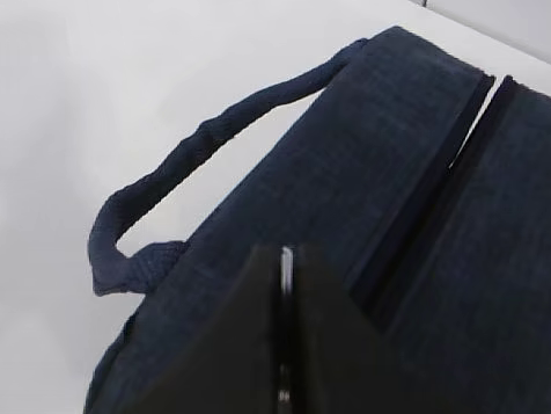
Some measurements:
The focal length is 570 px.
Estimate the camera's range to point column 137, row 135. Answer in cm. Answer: ~44.9 cm.
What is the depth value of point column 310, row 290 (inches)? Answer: ~3.8 in.
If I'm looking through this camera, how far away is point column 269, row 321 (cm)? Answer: ~8.9 cm.
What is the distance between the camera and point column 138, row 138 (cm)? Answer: ~44.7 cm.
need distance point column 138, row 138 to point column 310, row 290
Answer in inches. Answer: ~14.7 in.
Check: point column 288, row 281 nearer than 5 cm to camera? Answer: Nope.
